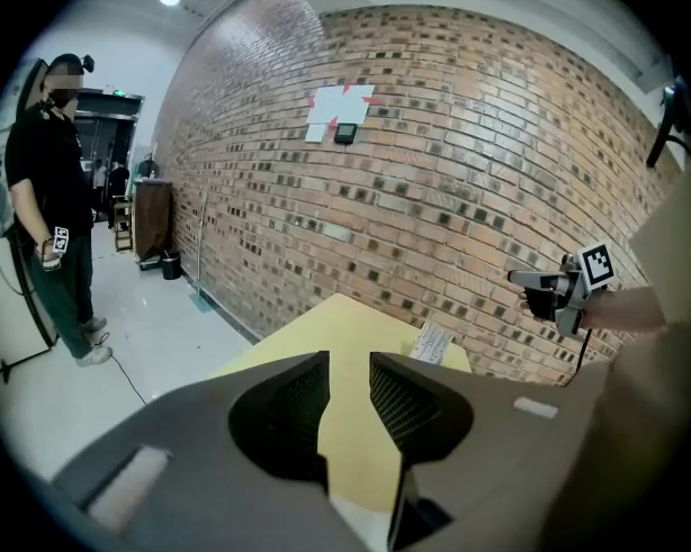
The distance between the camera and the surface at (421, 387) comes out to 5.8 cm.
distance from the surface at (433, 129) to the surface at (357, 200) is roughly 40.9 cm
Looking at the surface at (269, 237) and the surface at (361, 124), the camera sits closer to the surface at (361, 124).
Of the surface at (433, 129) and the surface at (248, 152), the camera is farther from the surface at (248, 152).
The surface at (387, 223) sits 62.6 cm from the camera.
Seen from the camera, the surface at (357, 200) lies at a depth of 64.8 cm.
